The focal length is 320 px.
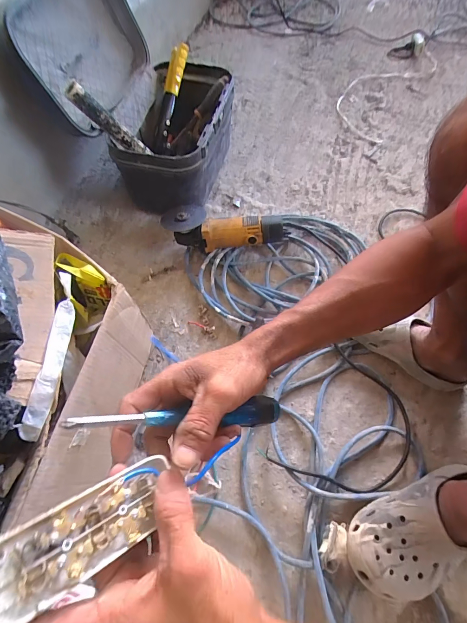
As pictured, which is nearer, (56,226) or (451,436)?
(451,436)

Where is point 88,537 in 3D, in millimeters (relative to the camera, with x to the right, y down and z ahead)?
(-89, 139, 195)

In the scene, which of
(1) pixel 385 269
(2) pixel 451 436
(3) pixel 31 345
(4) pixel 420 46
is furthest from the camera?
(4) pixel 420 46

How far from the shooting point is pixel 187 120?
756 millimetres

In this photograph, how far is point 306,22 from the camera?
1.056m

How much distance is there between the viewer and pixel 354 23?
1111mm

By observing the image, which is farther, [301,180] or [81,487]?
[301,180]

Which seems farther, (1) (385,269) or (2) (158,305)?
(2) (158,305)

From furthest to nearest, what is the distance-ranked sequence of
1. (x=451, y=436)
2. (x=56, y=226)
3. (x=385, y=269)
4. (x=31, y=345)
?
(x=56, y=226)
(x=451, y=436)
(x=31, y=345)
(x=385, y=269)

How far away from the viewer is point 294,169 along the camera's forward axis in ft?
2.718

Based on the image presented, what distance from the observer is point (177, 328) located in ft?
2.098

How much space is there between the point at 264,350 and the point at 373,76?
1.133 m

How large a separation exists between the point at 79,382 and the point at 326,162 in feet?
2.622

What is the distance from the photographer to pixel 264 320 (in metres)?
0.610

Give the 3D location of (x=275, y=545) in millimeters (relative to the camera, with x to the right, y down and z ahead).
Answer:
(62, 346, 469)

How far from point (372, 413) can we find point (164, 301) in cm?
45.3

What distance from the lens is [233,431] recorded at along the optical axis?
0.284m

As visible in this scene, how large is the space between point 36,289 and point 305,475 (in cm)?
46.9

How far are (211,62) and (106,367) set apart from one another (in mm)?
926

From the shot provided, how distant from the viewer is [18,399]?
33.1cm

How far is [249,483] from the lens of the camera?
51.6cm

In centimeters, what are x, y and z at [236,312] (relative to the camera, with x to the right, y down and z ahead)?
(0.5, 0.2, 63.7)

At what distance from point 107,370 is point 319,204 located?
2.072ft
